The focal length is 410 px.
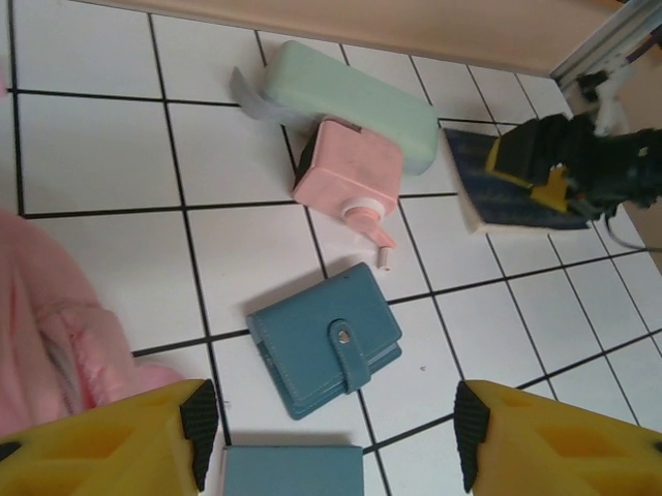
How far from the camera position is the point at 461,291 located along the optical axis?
0.386 meters

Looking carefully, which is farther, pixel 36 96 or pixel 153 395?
pixel 36 96

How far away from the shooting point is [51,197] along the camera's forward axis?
270 millimetres

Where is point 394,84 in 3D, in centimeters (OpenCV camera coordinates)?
(7.6, -19.2, 47.0)

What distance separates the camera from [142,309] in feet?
0.871

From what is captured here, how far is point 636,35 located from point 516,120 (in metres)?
0.254

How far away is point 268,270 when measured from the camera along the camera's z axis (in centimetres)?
31.3

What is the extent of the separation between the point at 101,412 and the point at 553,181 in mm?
483

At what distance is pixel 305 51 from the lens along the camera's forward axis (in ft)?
1.187

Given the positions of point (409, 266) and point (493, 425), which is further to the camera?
point (409, 266)

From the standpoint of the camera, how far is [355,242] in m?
0.358

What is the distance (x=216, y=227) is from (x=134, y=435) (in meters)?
0.252

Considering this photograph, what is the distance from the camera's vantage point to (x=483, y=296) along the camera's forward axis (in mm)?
396

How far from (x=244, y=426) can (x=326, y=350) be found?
0.072 metres

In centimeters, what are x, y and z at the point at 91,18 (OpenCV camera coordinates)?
(-19.8, -19.4, 33.8)

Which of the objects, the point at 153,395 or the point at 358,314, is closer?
the point at 153,395

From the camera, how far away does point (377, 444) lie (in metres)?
0.293

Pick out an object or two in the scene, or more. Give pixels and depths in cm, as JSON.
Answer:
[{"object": "teal notebook", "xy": [293, 470], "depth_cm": 25.3}, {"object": "teal snap wallet", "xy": [324, 340], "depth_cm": 28.9}]
